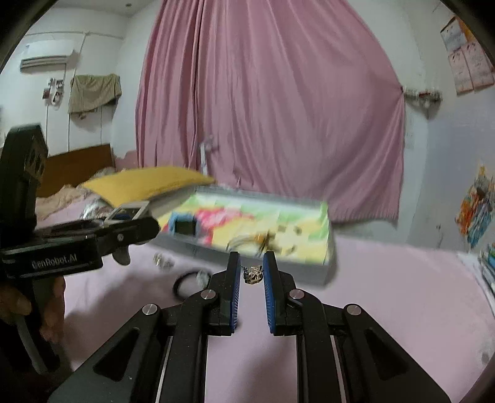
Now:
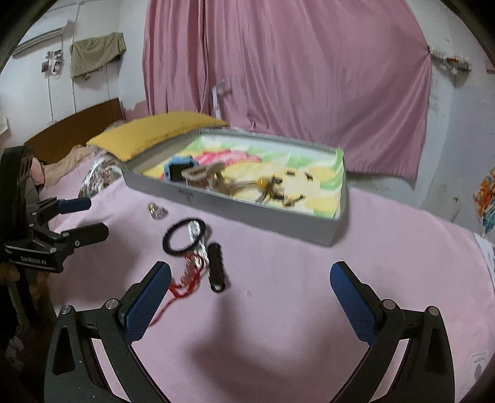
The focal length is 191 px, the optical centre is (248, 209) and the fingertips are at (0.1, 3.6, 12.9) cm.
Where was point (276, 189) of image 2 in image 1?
[271, 243]
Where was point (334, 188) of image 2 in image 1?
[321, 238]
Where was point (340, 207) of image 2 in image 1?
[329, 254]
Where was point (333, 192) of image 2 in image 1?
[321, 242]
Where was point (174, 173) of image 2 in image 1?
[178, 228]
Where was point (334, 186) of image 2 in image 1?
[321, 236]
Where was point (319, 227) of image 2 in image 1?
[312, 271]
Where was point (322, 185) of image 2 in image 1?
[310, 236]
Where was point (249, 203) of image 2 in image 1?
[249, 256]
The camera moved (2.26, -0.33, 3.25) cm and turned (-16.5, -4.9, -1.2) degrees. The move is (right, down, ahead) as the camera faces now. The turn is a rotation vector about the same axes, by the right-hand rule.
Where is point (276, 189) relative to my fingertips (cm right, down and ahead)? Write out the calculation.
In image 1: (271, 243)
Lens distortion: small
With the camera's turn undone = (271, 243) rotated by (16.5, 4.9, 1.2) degrees = (287, 188)
Shift in x = 287 − 276 = 11 px
Pixels from centre = 287 − 248 = 39 px
Depth = (focal length × move right − pixels from centre × move ahead) / shift = (191 × 2.26 − 39 × 3.25) / 11 = (431.66 − 126.75) / 11 = 304.91 / 11 = 27.7 cm
Right of the camera = (x − centre x) × depth / focal length = (276 − 248) × 27.7 / 191 = 4.1 cm
Down from the camera = (y − centre y) × depth / focal length = (189 − 209) × 27.7 / 191 = -2.9 cm
Offset = (right, down, depth) − fingertips = (4.1, -2.9, 27.7) − (0.1, 3.6, 12.9) = (4.0, -6.5, 14.8) cm
If I closed now, would that point be between the fingertips? no
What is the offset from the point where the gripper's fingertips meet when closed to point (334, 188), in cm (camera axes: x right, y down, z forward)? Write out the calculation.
In image 1: (321, 238)
Lens distortion: small
With the camera's turn undone = (321, 238) rotated by (16.5, 4.9, 1.2) degrees = (340, 184)
Shift in x = 340 − 334 = 6 px, too small to triangulate
Estimated depth ≈ 27.1 cm
Right of the camera ≈ 13.2 cm
Down from the camera ≈ -3.2 cm
Offset = (right, down, depth) − fingertips = (13.2, -3.2, 27.1) − (0.1, 3.6, 12.9) = (13.1, -6.8, 14.2) cm
If I closed now, would that point be between the fingertips? no
